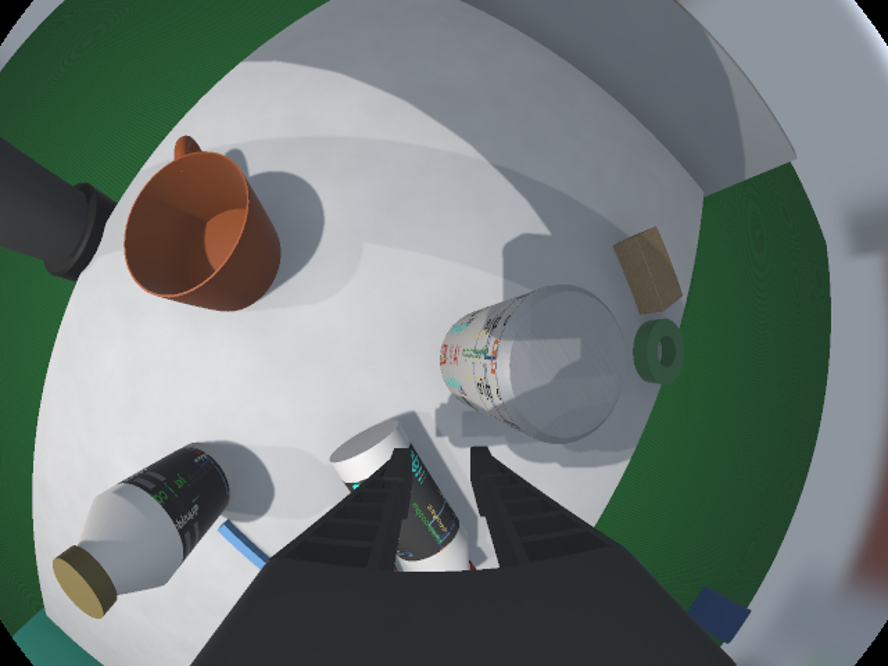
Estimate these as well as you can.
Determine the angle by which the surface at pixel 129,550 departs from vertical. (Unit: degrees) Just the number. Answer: 26
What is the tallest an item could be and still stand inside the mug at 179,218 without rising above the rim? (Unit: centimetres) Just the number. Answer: 8
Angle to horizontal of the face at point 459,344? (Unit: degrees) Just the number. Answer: 90
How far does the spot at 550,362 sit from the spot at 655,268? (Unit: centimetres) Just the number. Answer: 20
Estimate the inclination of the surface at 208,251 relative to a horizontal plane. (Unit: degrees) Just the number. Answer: 0
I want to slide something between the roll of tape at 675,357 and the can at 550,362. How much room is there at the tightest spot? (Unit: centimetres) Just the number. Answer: 12
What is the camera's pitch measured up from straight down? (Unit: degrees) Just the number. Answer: 14
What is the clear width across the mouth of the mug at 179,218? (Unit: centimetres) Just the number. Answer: 8
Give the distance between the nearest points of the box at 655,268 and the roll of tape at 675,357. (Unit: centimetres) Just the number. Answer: 1
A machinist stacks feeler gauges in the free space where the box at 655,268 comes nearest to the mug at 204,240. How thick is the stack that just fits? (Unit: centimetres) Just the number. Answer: 29
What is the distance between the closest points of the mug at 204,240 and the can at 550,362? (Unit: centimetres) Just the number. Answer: 13
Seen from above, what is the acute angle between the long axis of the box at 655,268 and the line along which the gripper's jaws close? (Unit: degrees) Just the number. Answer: 65
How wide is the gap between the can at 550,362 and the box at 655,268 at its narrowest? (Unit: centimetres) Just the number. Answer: 13
